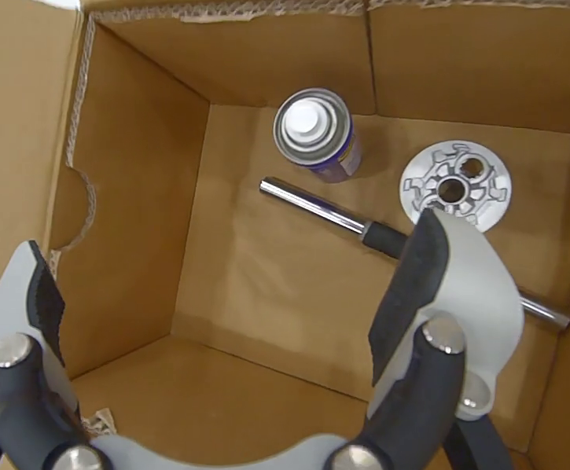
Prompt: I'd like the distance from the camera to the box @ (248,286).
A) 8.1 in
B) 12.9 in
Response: B

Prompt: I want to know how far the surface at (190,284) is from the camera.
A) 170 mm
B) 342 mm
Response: B

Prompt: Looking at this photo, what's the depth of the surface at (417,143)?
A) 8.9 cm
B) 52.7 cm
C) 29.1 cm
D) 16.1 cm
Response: C

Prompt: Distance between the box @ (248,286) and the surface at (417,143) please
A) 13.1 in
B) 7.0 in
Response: B

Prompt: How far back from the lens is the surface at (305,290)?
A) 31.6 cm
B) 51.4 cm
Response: A

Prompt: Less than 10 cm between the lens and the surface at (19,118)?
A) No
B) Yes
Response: A

